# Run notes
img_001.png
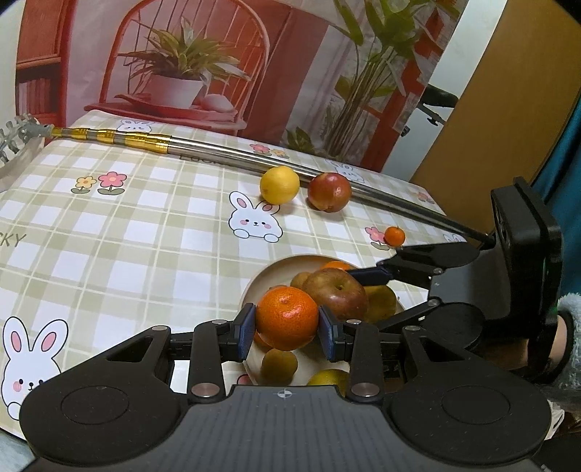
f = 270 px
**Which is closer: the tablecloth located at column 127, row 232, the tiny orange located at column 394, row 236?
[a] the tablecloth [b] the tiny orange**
a

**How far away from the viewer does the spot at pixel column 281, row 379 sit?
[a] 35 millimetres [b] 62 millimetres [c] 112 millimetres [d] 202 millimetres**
d

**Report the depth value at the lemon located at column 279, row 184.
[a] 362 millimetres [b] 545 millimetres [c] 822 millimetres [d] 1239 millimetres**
a

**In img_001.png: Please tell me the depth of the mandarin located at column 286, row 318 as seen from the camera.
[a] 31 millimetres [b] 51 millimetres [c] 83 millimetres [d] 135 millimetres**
d

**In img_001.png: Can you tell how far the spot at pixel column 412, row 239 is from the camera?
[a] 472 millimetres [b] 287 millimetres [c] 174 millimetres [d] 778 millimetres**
a

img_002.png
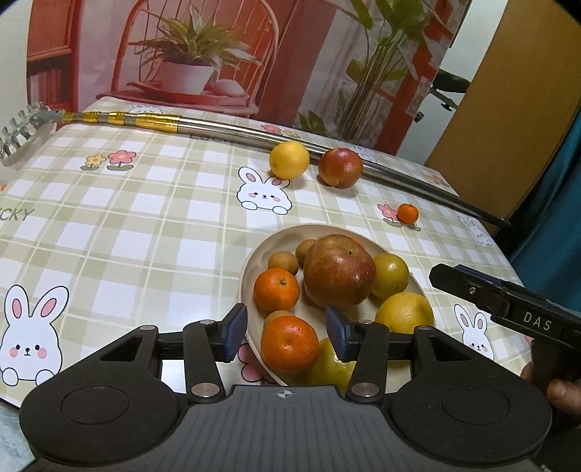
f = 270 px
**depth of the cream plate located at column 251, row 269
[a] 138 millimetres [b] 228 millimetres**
b

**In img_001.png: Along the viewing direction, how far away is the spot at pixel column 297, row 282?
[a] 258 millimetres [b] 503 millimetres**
a

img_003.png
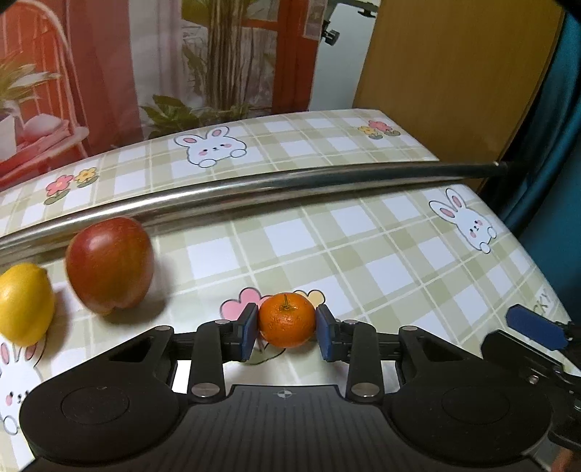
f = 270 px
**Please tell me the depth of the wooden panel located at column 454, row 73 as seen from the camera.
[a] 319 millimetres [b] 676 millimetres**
a

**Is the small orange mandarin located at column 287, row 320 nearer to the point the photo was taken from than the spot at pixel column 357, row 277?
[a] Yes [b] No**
a

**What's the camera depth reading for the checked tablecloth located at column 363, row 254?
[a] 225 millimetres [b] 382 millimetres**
a

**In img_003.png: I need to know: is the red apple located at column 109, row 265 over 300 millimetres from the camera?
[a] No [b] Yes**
a

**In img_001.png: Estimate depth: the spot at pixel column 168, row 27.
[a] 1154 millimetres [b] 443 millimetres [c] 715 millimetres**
b

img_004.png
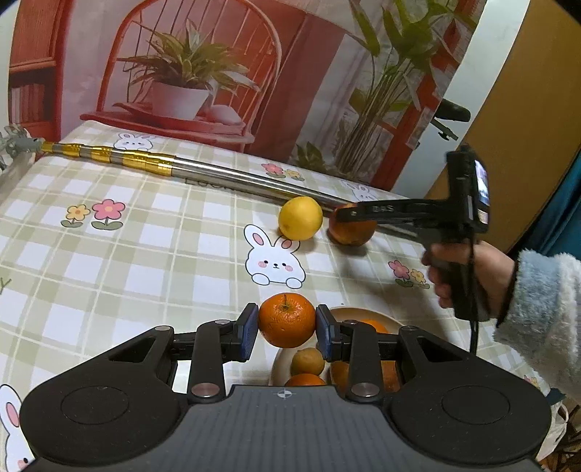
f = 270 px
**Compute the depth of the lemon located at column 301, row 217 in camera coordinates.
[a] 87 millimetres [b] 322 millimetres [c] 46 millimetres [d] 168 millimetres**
b

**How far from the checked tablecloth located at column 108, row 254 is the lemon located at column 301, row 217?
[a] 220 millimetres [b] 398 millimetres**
a

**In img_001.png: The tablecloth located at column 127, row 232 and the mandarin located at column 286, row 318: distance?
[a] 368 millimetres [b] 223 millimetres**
b

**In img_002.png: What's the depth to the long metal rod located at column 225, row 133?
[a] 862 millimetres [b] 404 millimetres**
b

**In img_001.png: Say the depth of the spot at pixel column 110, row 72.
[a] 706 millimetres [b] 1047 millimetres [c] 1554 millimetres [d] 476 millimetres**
d

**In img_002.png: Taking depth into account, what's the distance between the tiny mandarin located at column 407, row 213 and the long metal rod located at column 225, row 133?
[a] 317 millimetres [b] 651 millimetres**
a

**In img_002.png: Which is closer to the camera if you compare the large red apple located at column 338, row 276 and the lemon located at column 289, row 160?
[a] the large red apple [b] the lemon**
a

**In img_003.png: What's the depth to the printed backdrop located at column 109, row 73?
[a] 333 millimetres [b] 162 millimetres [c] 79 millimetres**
a

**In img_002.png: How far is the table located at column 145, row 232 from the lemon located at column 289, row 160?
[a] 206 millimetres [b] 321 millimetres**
a

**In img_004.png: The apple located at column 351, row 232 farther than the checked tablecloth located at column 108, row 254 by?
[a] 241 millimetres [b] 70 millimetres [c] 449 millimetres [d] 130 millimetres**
d

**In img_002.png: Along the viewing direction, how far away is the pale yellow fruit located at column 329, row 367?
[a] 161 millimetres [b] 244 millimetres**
a

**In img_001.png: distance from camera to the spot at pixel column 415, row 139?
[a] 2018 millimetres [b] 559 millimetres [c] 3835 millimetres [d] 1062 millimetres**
d

